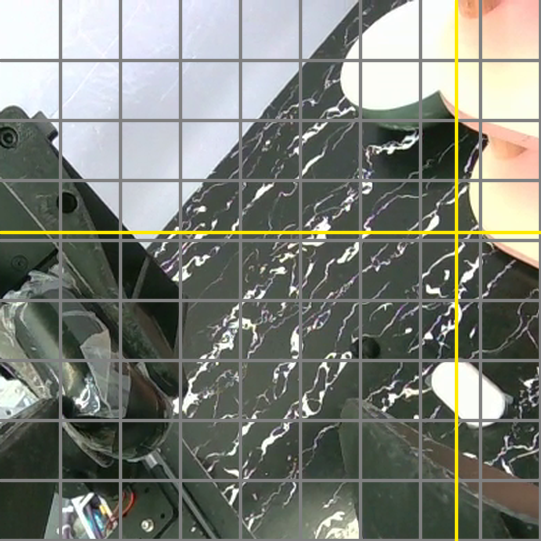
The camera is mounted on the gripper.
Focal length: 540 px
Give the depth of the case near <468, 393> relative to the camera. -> 18.3 in
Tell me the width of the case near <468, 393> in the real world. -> 1.6 in
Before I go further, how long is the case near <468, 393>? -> 2.6 in
